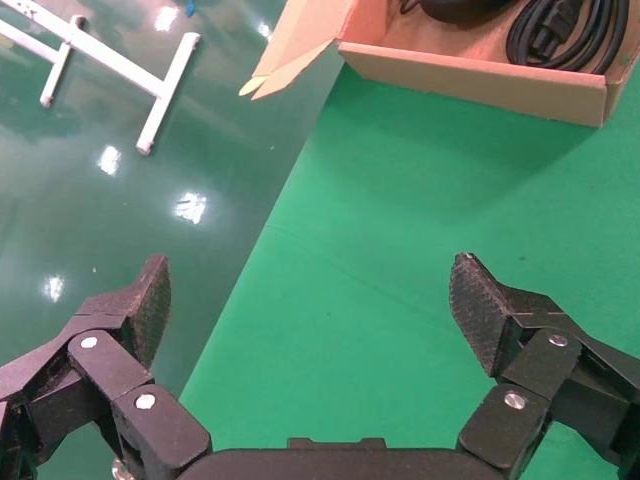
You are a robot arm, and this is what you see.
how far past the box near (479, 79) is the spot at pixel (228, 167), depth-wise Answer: Approx. 107.9 centimeters.
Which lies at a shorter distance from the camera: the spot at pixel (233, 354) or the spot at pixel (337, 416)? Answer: The spot at pixel (337, 416).
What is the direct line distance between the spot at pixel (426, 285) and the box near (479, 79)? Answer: Approx. 14.1 centimeters.
